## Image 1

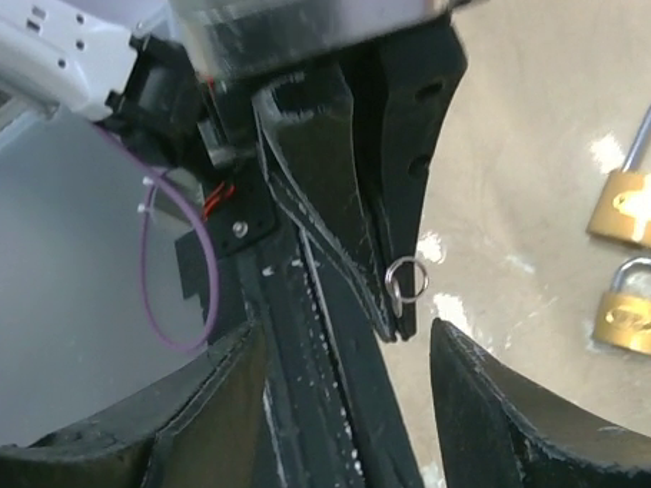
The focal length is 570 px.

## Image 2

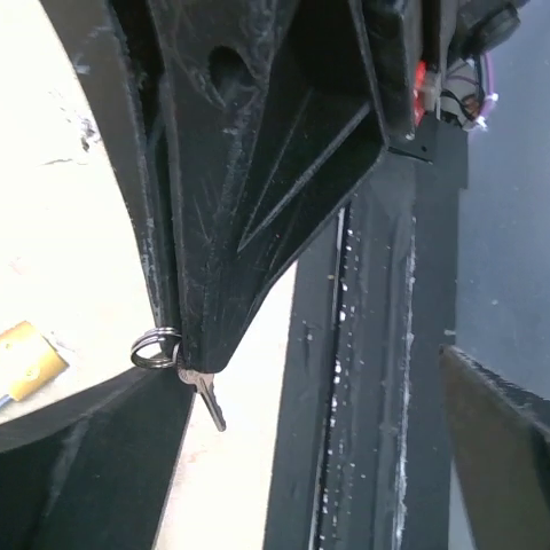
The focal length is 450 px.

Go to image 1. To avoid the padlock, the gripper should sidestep left.
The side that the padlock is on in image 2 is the left.
